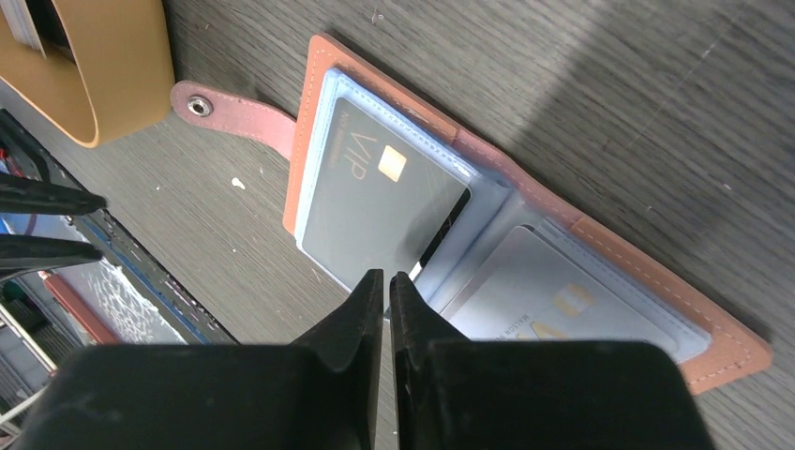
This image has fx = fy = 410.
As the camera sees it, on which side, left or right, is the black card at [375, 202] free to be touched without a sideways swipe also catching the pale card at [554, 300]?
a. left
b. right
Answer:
a
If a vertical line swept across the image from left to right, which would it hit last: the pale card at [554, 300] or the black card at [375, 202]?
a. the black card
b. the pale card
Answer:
b
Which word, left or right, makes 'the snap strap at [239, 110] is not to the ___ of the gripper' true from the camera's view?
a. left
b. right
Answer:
b
